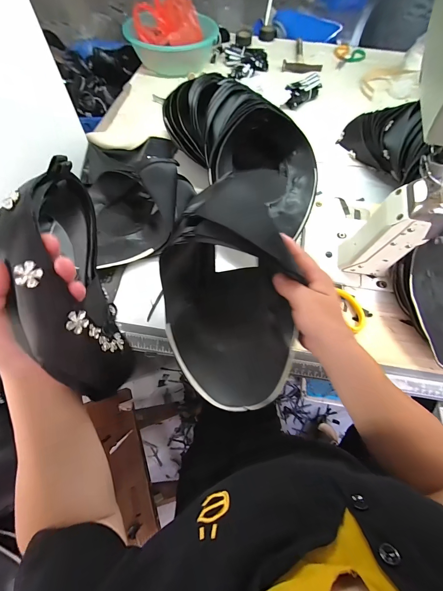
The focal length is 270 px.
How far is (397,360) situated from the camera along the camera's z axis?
406 mm

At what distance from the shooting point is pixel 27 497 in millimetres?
261

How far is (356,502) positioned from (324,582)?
5.3 cm

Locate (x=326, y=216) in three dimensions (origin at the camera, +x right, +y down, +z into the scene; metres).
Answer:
(0.197, -0.149, 0.502)

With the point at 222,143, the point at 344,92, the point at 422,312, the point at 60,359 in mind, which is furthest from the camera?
the point at 344,92

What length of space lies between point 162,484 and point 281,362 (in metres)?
0.614

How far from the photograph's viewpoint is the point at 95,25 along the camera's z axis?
1.923 metres

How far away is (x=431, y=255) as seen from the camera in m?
0.408

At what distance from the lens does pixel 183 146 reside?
1.798 ft

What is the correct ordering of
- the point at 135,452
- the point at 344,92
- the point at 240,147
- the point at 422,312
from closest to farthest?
the point at 422,312
the point at 240,147
the point at 135,452
the point at 344,92

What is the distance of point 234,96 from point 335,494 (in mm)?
599

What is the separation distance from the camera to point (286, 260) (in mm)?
304

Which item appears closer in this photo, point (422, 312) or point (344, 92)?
point (422, 312)

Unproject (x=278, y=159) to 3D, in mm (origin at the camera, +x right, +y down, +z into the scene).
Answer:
(106, -253, 500)

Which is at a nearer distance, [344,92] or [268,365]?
[268,365]

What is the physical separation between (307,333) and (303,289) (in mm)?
48

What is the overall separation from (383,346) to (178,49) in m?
1.040

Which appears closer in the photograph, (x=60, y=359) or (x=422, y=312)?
(x=60, y=359)

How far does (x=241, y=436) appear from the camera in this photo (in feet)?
1.616

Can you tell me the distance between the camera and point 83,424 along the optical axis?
0.933 feet

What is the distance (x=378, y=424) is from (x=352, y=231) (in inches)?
12.59

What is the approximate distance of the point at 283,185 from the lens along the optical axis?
1.536 ft

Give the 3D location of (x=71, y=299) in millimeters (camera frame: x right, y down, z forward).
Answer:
(-135, 4, 242)
